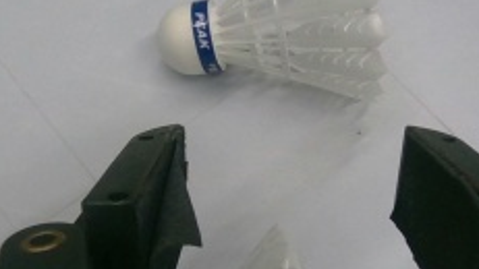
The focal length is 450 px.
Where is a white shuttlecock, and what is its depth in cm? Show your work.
Pixel: (295, 30)
Opposite edges: (162, 20), (380, 20)
Size in pixels = 380 - 162 = 218 px
True size ~ 7.8 cm
Distance = focal length * true size / size in pixels = 450 * 7.8 / 218 = 16.1 cm
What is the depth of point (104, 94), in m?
0.175
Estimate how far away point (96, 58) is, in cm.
18.0
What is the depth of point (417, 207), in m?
0.102
